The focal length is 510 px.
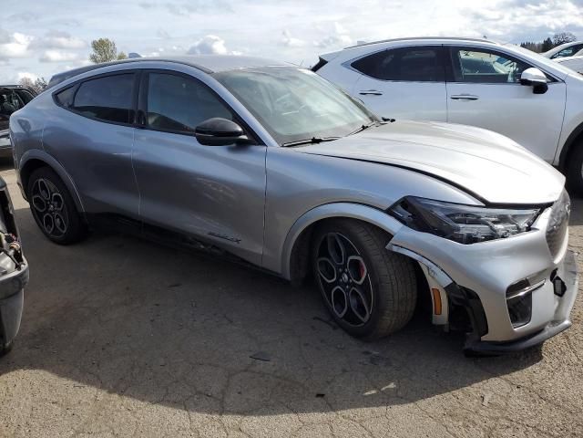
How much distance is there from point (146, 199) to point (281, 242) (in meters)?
1.29

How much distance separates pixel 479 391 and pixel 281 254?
1352mm

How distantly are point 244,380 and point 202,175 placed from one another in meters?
1.38

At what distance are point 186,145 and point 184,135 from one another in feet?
0.31

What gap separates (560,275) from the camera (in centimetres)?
286

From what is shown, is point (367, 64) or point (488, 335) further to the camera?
point (367, 64)

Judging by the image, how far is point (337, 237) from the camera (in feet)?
9.66

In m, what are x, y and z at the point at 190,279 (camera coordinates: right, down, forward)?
(-0.79, 0.48, 3.99)

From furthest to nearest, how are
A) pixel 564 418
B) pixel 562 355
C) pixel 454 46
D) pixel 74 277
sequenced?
pixel 454 46 → pixel 74 277 → pixel 562 355 → pixel 564 418

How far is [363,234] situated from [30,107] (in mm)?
3703

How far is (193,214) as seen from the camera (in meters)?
3.56

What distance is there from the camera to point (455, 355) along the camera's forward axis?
9.39 ft

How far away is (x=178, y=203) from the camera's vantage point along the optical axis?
3.63 m

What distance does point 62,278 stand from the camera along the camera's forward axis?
13.5ft

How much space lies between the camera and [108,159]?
402 centimetres

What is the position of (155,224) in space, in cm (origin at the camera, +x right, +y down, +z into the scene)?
(-104, 5, 385)

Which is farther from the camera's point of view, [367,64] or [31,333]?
[367,64]

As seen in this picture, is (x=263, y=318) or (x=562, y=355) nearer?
(x=562, y=355)

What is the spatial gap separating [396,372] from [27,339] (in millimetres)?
2311

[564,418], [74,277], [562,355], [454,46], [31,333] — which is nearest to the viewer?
[564,418]

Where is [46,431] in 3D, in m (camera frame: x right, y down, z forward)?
(-1.18, 1.02, 2.45)

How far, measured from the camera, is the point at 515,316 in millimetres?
2545

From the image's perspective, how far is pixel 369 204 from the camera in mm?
2709
